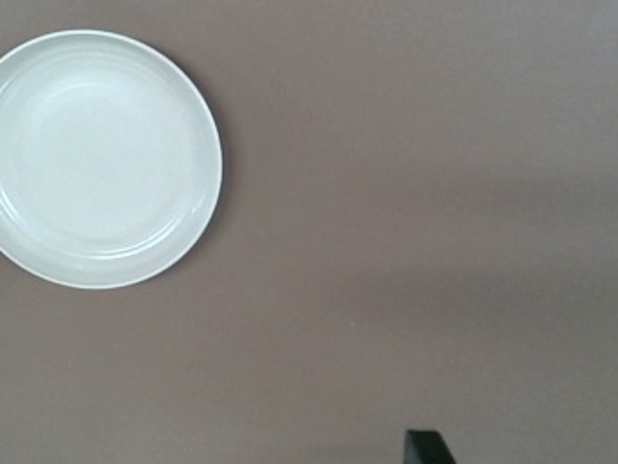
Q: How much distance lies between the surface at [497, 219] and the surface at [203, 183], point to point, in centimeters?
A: Just about 23.8 cm.
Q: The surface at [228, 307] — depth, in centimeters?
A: About 57.6 cm.
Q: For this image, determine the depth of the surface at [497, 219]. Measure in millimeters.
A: That's 573 mm.
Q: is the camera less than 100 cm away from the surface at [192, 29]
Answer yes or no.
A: Yes
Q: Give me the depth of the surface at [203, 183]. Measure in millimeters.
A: Estimated at 529 mm.
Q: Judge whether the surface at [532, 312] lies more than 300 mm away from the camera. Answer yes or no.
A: Yes
